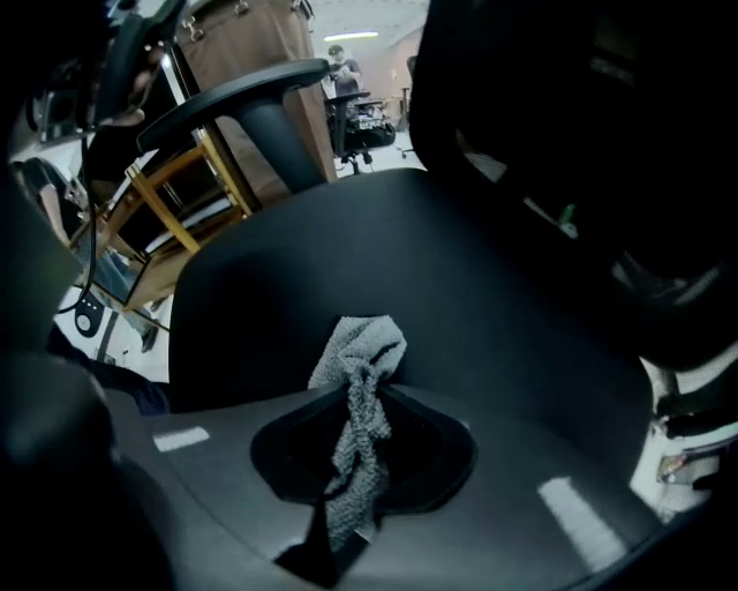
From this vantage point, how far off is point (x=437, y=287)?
Point (x=437, y=287) sits about 13.3 cm away.
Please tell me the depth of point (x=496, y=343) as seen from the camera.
Maybe 10.9 cm.
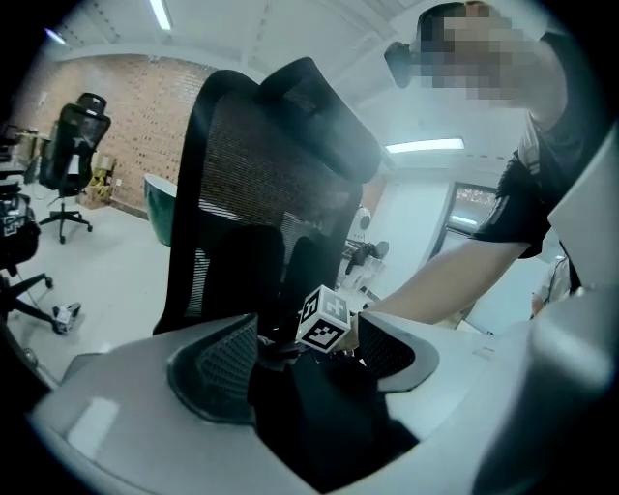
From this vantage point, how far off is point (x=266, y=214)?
Point (x=266, y=214) sits about 28.0 cm away.
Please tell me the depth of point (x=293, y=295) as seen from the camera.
Maybe 39.1 cm.
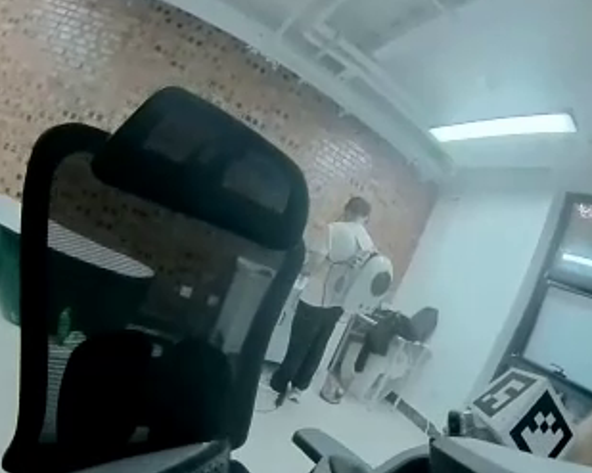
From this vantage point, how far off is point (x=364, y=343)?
Point (x=364, y=343) sits about 244.3 cm away.
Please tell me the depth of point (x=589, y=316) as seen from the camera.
Maybe 162.9 cm.
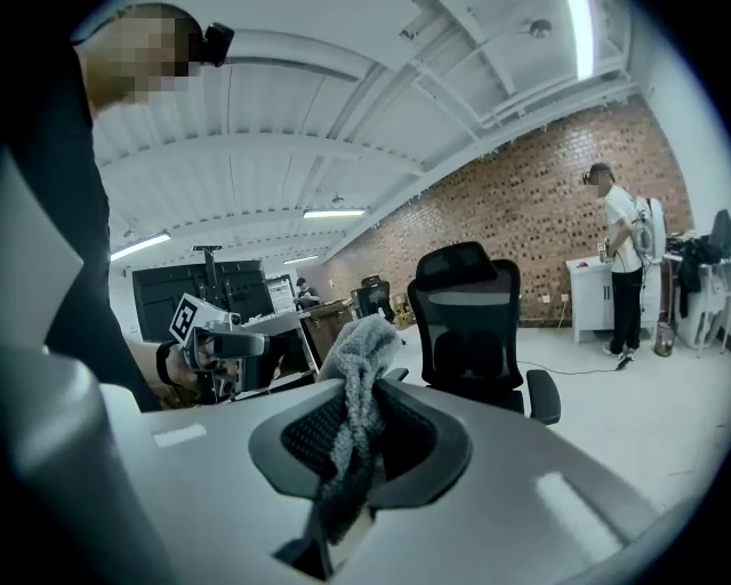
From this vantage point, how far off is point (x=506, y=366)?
Point (x=506, y=366) sits about 57.3 cm away.
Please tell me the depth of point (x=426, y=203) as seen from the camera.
Maybe 271.8 cm.
